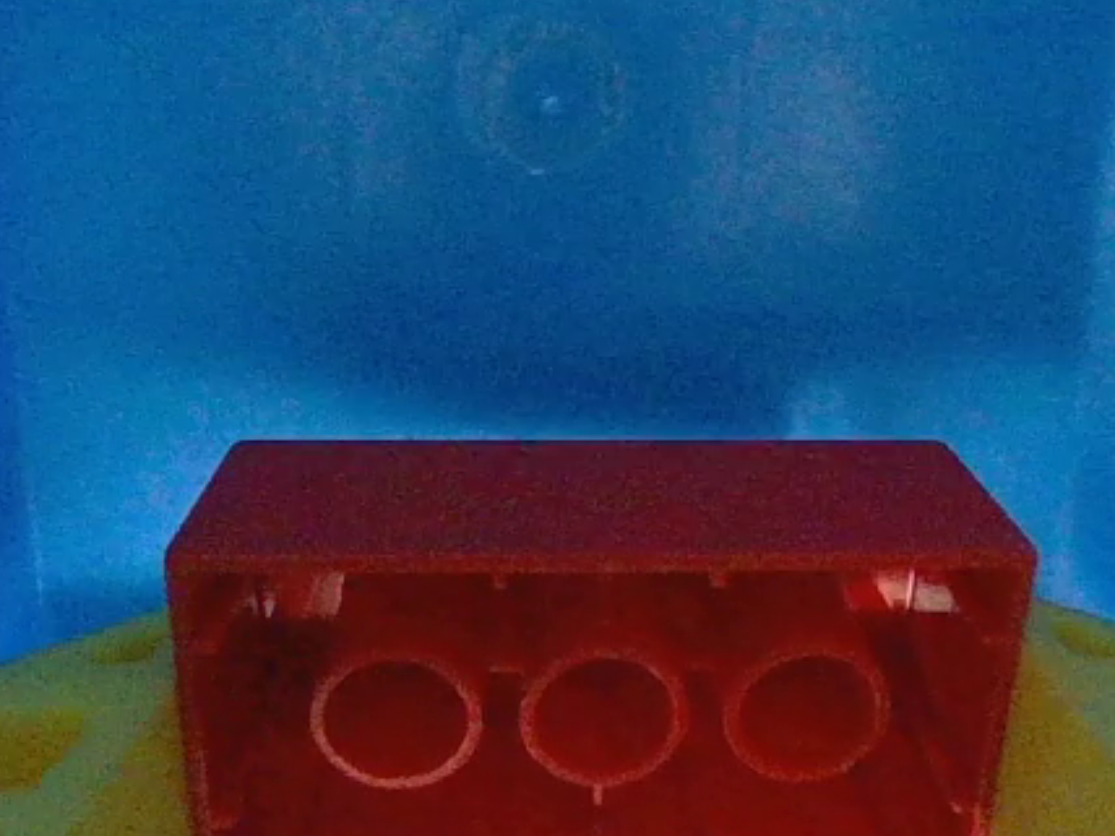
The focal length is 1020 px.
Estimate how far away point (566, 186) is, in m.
0.114
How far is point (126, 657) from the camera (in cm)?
7.8
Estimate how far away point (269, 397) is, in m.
0.118
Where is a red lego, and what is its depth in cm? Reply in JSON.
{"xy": [475, 660], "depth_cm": 7.8}
